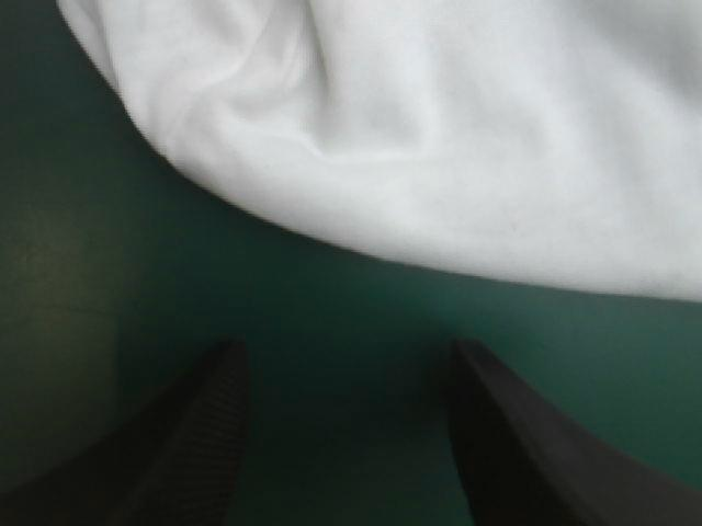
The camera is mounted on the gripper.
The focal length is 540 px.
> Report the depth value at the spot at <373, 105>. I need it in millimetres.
113 mm
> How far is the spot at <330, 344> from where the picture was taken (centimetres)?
12.4 cm
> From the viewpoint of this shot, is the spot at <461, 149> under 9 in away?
yes
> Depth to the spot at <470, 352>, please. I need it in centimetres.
10.8 cm
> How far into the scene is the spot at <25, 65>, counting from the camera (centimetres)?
11.0 cm
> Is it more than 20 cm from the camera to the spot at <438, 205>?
no
